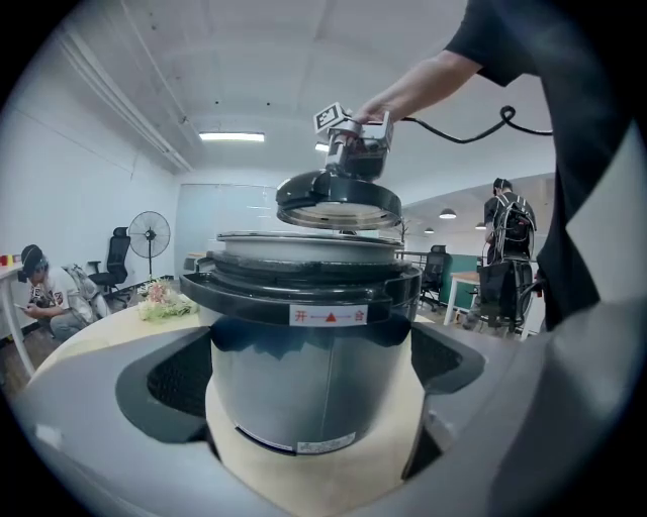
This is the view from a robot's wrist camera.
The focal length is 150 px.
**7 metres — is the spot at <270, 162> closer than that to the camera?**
Yes

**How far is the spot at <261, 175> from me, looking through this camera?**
About 3.51 metres.

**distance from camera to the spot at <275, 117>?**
2.47 metres, roughly.

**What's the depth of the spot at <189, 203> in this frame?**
The depth is 2.99 metres.

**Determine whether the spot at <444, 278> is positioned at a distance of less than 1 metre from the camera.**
No

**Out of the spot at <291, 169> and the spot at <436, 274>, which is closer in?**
Pretty sure it's the spot at <436, 274>.

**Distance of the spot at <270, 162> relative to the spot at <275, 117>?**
I get 1.21 metres.

